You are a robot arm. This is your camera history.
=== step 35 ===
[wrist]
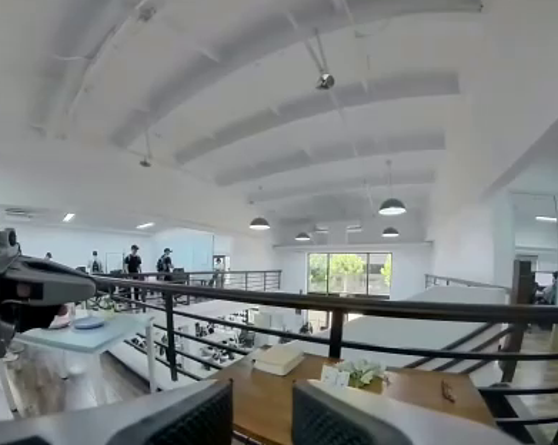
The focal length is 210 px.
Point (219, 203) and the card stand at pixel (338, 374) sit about 5.95 m from each other.
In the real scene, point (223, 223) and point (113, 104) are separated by 3.83 m, point to point.
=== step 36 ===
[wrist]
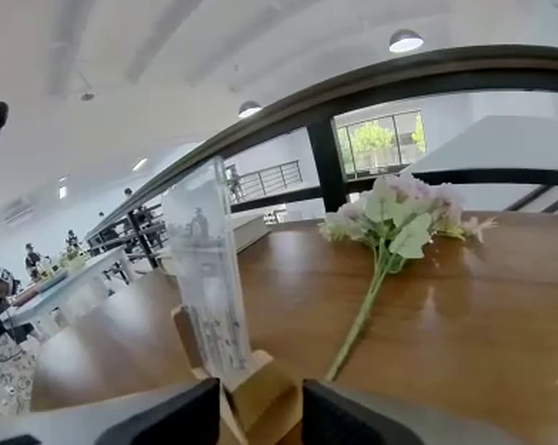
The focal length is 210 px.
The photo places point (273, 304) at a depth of 0.22 m.
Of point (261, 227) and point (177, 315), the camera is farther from point (261, 227).
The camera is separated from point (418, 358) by 0.11 m.
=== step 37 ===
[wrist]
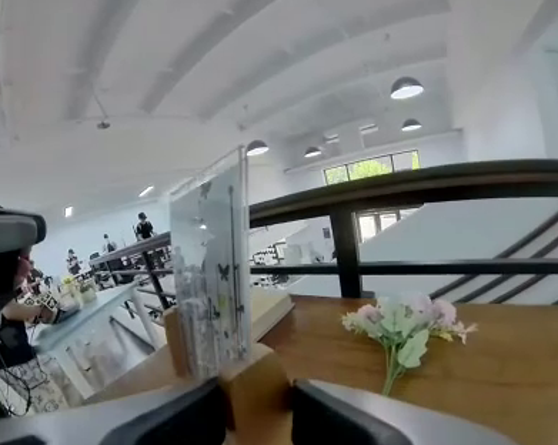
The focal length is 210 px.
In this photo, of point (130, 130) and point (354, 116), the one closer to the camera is point (130, 130).
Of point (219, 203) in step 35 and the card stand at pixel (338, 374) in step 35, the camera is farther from point (219, 203) in step 35.
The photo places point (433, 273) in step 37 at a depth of 0.47 m.
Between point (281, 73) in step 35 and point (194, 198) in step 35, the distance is 3.93 m.
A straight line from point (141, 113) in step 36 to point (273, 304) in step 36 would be 5.62 m long.
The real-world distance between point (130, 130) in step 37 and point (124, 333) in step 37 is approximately 4.24 m.
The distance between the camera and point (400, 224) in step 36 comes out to 0.23 m.
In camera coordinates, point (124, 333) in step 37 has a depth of 2.10 m.
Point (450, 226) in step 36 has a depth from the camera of 0.24 m.
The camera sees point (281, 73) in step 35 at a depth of 2.89 m.
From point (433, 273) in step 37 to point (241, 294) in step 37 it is 0.56 m.
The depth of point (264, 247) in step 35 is 6.38 m.
